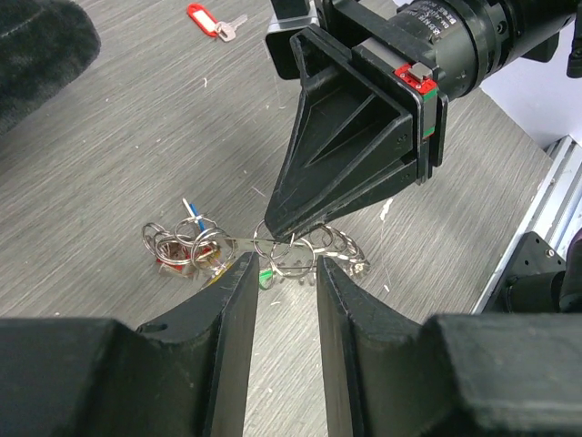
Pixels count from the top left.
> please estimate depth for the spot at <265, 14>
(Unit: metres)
About 0.447 m.
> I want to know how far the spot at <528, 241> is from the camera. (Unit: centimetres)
The spot at <528, 241> sits about 45.3 cm away.
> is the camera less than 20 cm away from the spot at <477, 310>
No
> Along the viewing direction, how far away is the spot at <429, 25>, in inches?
6.9 in from the camera.
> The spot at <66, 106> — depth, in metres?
0.338 m.
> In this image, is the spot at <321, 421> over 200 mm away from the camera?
Yes
